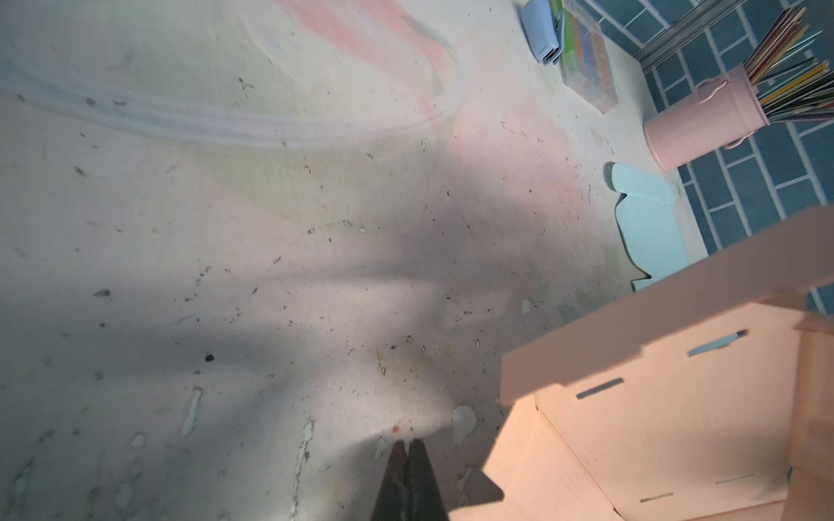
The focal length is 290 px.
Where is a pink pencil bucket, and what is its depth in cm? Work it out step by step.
Position in the image: (719, 114)
Edge pixels: (691, 93), (715, 148)
Size in the image = √((715 - 691)² + (148 - 93)²) = 60 px
Actual size ≈ 8.7 cm
Distance = focal length · actual size / size in the image = 290 · 8.7 / 60 = 42.0 cm
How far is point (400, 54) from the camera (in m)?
0.223
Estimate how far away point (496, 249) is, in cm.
22.7
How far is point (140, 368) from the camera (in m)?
0.108
